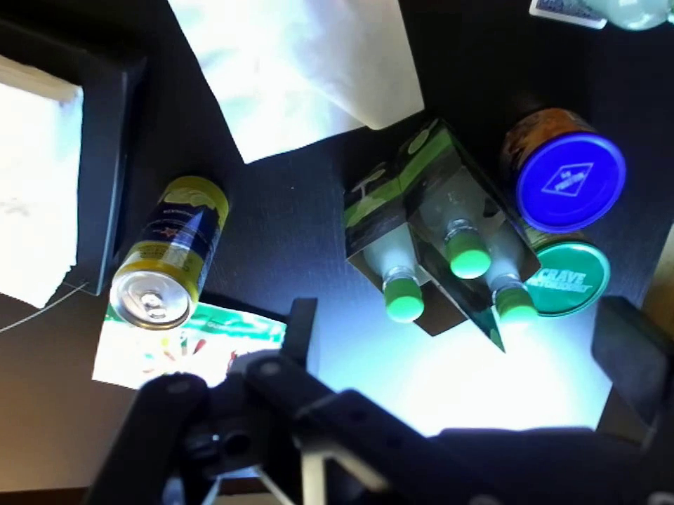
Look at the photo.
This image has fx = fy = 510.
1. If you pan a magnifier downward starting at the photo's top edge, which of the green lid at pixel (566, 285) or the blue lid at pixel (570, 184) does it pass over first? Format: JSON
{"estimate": "the blue lid"}
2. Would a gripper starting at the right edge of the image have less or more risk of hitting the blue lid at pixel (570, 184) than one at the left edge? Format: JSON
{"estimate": "more"}
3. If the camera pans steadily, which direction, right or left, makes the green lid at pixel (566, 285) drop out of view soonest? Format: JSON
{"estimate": "left"}
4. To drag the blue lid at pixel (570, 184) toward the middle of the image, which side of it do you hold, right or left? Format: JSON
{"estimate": "left"}
